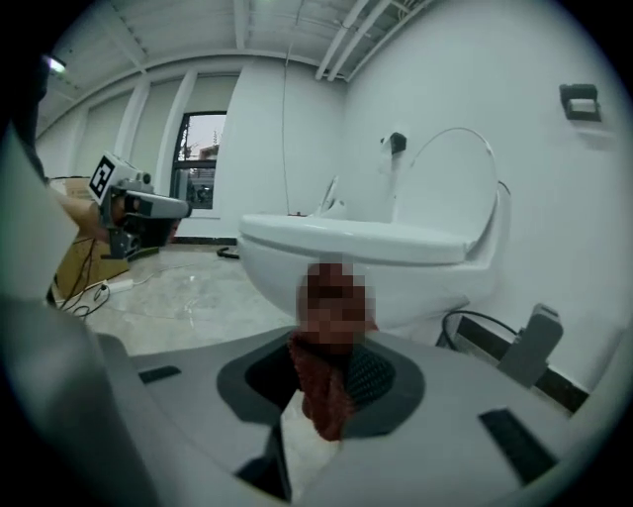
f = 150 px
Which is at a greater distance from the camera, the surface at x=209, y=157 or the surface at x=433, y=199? the surface at x=209, y=157
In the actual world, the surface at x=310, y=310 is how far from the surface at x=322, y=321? 1.1 centimeters
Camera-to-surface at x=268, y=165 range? 162.0 centimeters
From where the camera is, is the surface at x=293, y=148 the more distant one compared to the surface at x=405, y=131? yes
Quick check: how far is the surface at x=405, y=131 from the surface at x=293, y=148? 134.2 centimeters
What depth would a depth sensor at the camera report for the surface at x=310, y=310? 9.2 centimeters
